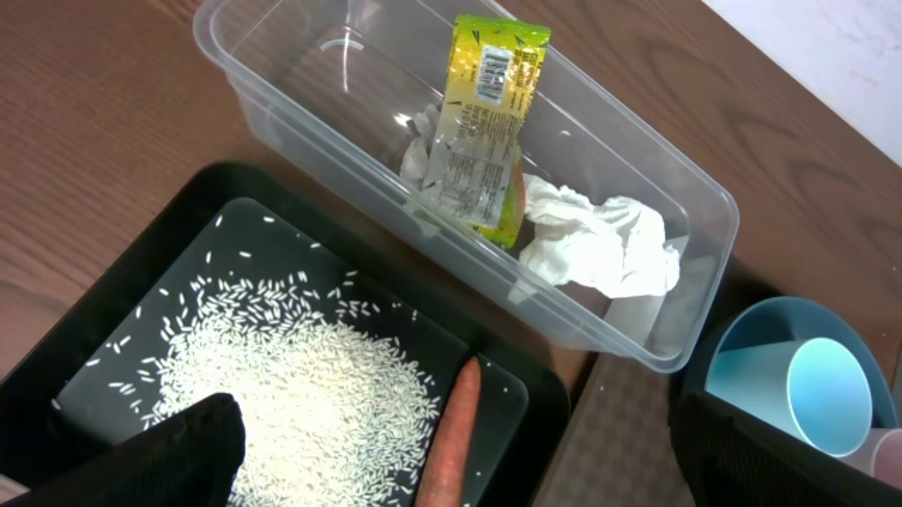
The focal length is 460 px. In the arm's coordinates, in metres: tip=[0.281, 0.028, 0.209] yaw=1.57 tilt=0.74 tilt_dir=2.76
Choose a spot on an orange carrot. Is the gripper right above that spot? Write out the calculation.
Orange carrot: pixel (448, 448)
Going straight down, the gripper lands at: (344, 374)
Error right in the image: about 0.065 m
Error up in the image: about -0.044 m
Image right, in the arm's axes = (cos(yaw), sin(yaw)) = (cos(1.57), sin(1.57)) = (0.001, 1.000)
Image up, in the arm's axes = (-sin(yaw), cos(yaw)) = (-1.000, 0.001)
Move = error right * image right + error up * image up = 0.065 * (0.001, 1.000) + (-0.044) * (-1.000, 0.001) = (0.044, 0.065) m
Goal = tip + move = (0.281, 0.028) + (0.044, 0.065) = (0.325, 0.093) m
Distance to move = sqrt(0.044^2 + 0.065^2) = 0.078 m
Lined up (within 0.02 m)? 0.078 >= 0.02, so no
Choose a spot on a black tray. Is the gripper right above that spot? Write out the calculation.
Black tray: pixel (524, 406)
Going straight down, the gripper lands at: (344, 374)
Error right in the image: about 0.127 m
Error up in the image: about -0.022 m
Image right, in the arm's axes = (cos(yaw), sin(yaw)) = (cos(1.57), sin(1.57)) = (0.001, 1.000)
Image up, in the arm's axes = (-sin(yaw), cos(yaw)) = (-1.000, 0.001)
Move = error right * image right + error up * image up = 0.127 * (0.001, 1.000) + (-0.022) * (-1.000, 0.001) = (0.022, 0.127) m
Goal = tip + move = (0.281, 0.028) + (0.022, 0.127) = (0.303, 0.155) m
Distance to move = sqrt(0.022^2 + 0.127^2) = 0.129 m
Lined up (within 0.02 m)? 0.129 >= 0.02, so no
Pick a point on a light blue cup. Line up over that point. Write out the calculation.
Light blue cup: pixel (784, 395)
Going straight down, the gripper lands at: (344, 374)
Error right in the image: about 0.268 m
Error up in the image: about -0.010 m
Image right, in the arm's axes = (cos(yaw), sin(yaw)) = (cos(1.57), sin(1.57)) = (0.001, 1.000)
Image up, in the arm's axes = (-sin(yaw), cos(yaw)) = (-1.000, 0.001)
Move = error right * image right + error up * image up = 0.268 * (0.001, 1.000) + (-0.010) * (-1.000, 0.001) = (0.010, 0.268) m
Goal = tip + move = (0.281, 0.028) + (0.010, 0.268) = (0.291, 0.296) m
Distance to move = sqrt(0.010^2 + 0.268^2) = 0.268 m
Already lined up (within 0.02 m)? 0.268 >= 0.02, so no
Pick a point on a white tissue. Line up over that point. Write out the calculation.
White tissue: pixel (596, 247)
Going straight down, the gripper lands at: (344, 374)
Error right in the image: about 0.154 m
Error up in the image: about 0.085 m
Image right, in the arm's axes = (cos(yaw), sin(yaw)) = (cos(1.57), sin(1.57)) = (0.001, 1.000)
Image up, in the arm's axes = (-sin(yaw), cos(yaw)) = (-1.000, 0.001)
Move = error right * image right + error up * image up = 0.154 * (0.001, 1.000) + 0.085 * (-1.000, 0.001) = (-0.085, 0.154) m
Goal = tip + move = (0.281, 0.028) + (-0.085, 0.154) = (0.196, 0.182) m
Distance to move = sqrt((-0.085)^2 + 0.154^2) = 0.176 m
Already lined up (within 0.02 m)? 0.176 >= 0.02, so no
